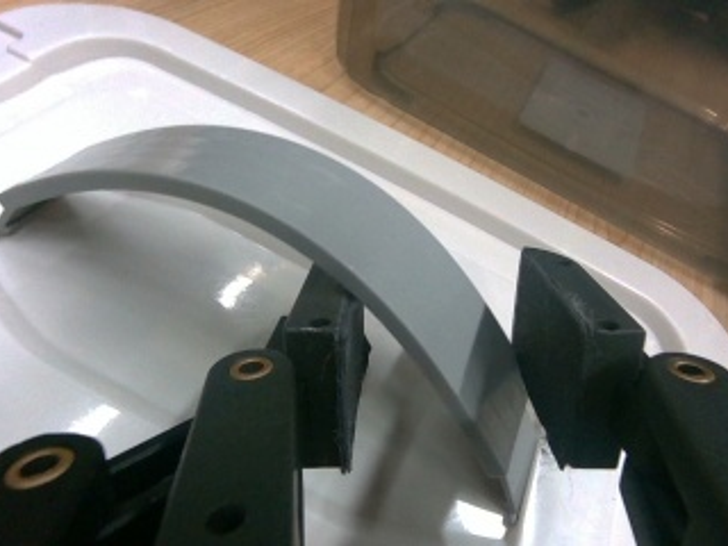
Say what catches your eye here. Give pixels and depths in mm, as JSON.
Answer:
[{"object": "grey arched handle", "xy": [258, 187], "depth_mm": 73}]

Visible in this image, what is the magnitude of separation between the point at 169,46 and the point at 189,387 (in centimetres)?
12.6

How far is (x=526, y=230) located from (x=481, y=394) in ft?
0.29

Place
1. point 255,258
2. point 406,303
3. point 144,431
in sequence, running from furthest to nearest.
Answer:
point 255,258
point 144,431
point 406,303

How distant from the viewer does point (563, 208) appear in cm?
17.4

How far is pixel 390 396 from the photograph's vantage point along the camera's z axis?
0.344 feet

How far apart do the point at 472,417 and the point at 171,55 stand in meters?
0.16

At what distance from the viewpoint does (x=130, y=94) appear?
16.0 cm

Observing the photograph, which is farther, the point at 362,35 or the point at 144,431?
the point at 362,35

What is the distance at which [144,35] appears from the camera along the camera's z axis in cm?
17.1

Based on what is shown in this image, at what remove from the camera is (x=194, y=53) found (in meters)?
0.17

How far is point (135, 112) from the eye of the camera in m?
0.16

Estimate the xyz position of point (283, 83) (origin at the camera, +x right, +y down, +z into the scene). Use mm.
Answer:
(-27, -65, 171)

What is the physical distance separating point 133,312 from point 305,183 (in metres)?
0.05

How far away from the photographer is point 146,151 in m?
0.08

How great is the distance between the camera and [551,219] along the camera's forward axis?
0.16 m

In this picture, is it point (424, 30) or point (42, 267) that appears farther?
point (424, 30)

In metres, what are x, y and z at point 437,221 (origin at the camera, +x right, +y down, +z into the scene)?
(0.024, -0.016, 0.158)
